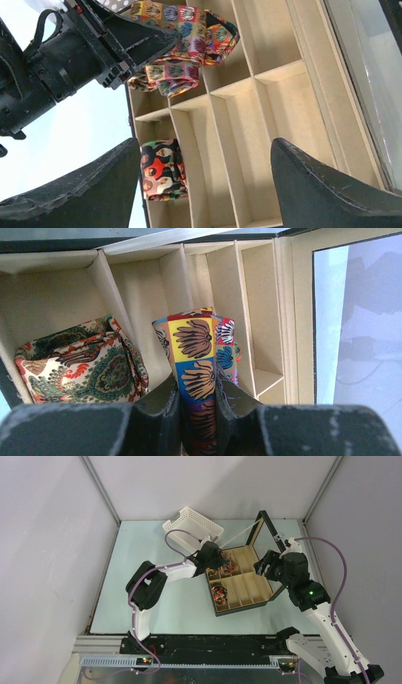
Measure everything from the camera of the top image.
The distance between the lens and the point at column 45, row 127 is 57 cm.
The distance between the lens and the point at column 96, row 91 is 52 cm.
The scene depth at the point at column 328, row 69 is 31 cm.
The point at column 250, row 211 appears at a camera distance of 37 cm.
The point at column 236, row 196 sits deeper in the scene than the point at column 35, row 200, by 28 cm.
The picture puts the point at column 93, row 92 at a depth of 53 cm.
The real-world distance between the point at column 250, row 211 and the point at column 96, row 91 is approximately 32 cm.
